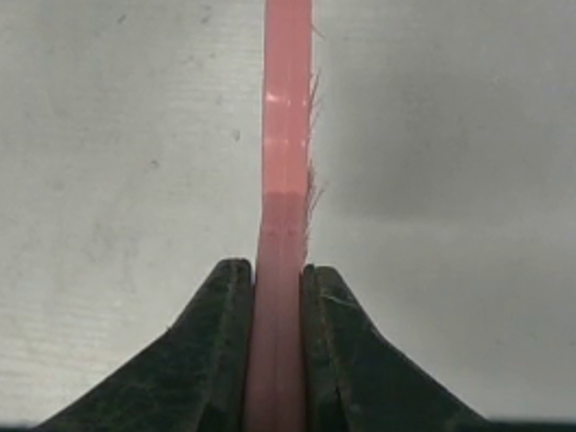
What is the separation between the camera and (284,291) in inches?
5.14

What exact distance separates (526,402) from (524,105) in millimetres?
124

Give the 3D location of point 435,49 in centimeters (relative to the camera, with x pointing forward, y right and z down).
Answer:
(35.6, 6.1, -7.0)

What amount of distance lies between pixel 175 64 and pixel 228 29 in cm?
2.7

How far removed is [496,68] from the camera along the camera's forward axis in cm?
35.4

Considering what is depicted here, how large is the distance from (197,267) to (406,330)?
0.093 meters

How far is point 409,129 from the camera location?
1.177 ft

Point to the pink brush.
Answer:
(286, 88)

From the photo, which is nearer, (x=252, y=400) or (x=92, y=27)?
(x=252, y=400)

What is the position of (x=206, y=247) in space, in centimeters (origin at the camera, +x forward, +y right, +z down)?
(37.0, -3.5, 1.3)

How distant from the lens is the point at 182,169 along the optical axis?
369 mm

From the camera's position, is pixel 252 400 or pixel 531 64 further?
pixel 531 64

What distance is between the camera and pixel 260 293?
0.131m

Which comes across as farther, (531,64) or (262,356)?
(531,64)

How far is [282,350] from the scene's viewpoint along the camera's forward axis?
0.396 ft

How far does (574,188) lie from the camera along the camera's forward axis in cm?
35.4

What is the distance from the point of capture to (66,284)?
1.236ft

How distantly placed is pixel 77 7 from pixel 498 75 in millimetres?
182
